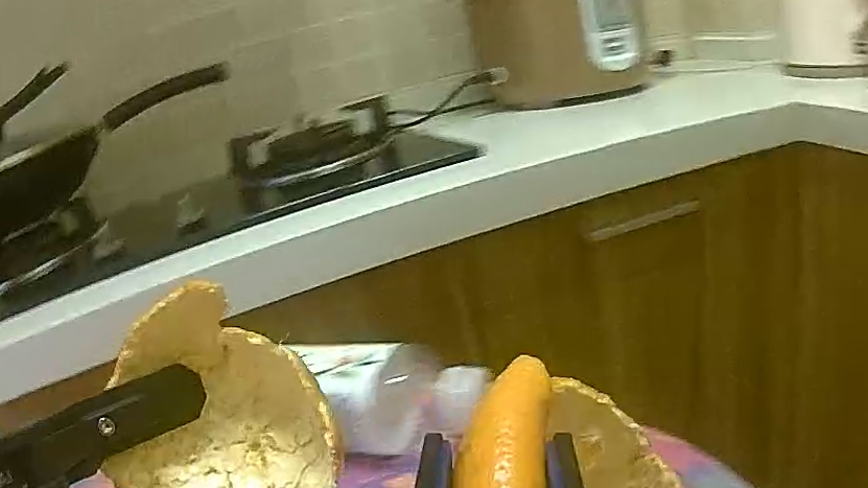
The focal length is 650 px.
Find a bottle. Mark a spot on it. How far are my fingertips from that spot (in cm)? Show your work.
Where the fingertips would meet: at (506, 481), depth ≈ 12.9 cm
Bottle: at (390, 395), depth ≈ 38.0 cm
Ahead = object depth - fingertip depth = 38.0 - 12.9 = 25.1 cm
Right of the fingertips ≈ -6.8 cm
Down from the fingertips ≈ 1.9 cm
Straight-line distance = √(ahead² + right² + down²) = √(25.1² + (-6.8)² + 1.9²) = 26.1 cm
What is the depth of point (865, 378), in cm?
74.9
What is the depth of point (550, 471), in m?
0.110
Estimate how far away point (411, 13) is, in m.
1.055
